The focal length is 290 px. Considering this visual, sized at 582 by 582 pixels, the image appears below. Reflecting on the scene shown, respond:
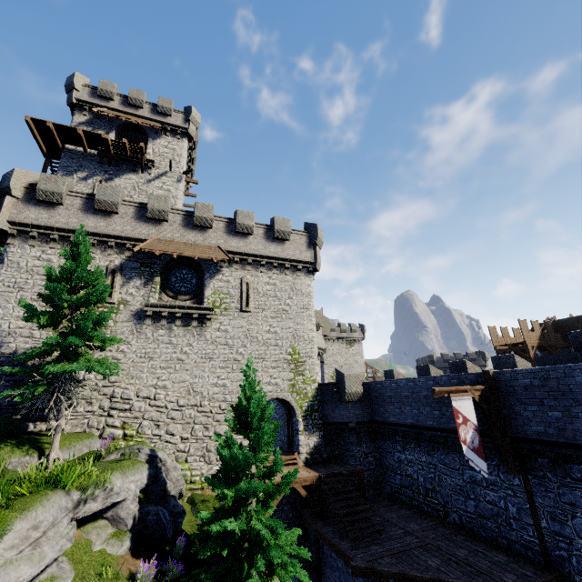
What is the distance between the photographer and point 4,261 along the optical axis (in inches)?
650

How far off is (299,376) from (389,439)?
709 cm

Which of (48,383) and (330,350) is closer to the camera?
(48,383)

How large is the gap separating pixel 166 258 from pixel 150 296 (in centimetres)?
285

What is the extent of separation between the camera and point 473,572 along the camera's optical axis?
10.6m

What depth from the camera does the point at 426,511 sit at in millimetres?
15883

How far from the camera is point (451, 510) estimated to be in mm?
14547

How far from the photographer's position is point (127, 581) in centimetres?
884

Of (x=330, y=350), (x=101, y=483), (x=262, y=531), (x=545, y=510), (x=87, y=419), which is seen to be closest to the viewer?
(x=262, y=531)

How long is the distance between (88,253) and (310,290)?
48.0 feet

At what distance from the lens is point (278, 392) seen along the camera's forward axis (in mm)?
19641

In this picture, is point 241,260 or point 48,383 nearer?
point 48,383

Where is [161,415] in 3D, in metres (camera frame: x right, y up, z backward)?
(-7.27, -6.96, -16.33)

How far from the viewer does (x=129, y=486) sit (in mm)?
10695

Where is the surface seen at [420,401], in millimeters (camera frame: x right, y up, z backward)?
(7264, -6194, -16312)

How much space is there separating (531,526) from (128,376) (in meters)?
20.0

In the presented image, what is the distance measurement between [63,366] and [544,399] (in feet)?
63.0

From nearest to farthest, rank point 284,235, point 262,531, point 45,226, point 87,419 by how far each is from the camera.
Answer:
1. point 262,531
2. point 87,419
3. point 45,226
4. point 284,235

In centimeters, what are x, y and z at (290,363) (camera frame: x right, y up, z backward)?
(-3, -512, -2061)

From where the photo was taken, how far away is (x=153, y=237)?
19375mm

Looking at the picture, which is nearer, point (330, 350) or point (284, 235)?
point (284, 235)

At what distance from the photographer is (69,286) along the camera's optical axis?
1406cm

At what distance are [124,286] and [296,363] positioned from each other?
12427 millimetres
